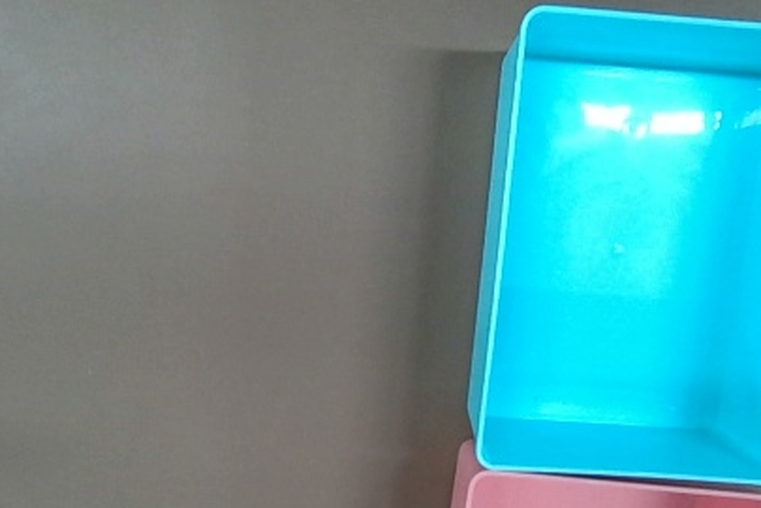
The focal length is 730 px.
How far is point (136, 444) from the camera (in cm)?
63.2
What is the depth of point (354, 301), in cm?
60.9
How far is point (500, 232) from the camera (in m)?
0.51
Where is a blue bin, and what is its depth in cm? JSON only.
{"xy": [675, 155], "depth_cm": 59.0}
